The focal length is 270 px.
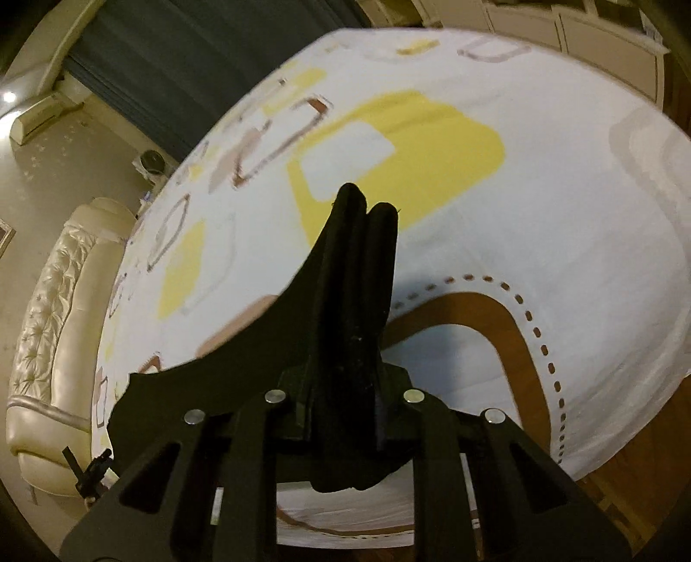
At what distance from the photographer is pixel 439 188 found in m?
0.19

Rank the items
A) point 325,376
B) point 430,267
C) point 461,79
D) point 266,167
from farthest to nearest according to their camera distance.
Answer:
point 266,167 > point 461,79 > point 430,267 > point 325,376

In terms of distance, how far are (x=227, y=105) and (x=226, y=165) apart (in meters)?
2.42

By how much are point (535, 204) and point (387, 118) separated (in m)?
0.20

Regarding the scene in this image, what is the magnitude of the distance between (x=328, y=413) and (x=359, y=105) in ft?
1.23

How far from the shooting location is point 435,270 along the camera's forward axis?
0.17 m

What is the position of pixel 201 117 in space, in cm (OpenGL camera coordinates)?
(-156.7, 175.3, -216.3)

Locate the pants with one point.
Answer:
(354, 281)

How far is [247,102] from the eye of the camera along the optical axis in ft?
3.05

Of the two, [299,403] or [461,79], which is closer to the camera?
[299,403]

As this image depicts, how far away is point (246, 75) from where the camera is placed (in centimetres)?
194.8

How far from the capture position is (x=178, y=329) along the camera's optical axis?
0.35m

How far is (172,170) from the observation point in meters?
2.30

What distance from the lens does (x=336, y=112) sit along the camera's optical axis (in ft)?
1.12

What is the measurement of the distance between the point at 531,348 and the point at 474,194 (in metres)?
0.11

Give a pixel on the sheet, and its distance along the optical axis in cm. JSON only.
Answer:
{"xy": [518, 215], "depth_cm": 14.6}

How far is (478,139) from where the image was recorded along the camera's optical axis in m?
0.19

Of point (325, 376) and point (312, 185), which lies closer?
point (325, 376)

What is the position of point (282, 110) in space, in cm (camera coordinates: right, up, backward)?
(-15.0, 39.6, -51.7)
